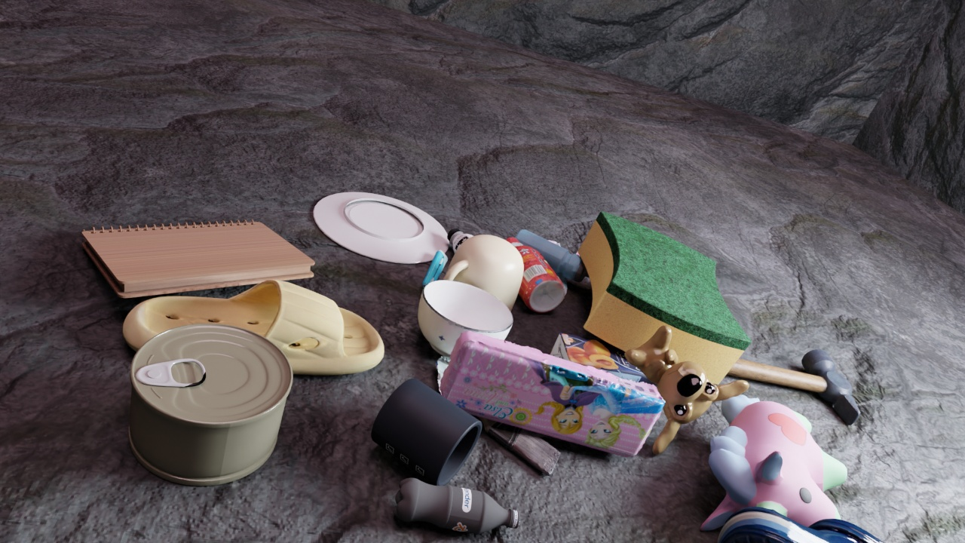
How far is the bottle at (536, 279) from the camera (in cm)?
100.4
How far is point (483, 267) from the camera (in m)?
0.856
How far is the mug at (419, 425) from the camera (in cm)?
66.4
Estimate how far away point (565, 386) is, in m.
0.710
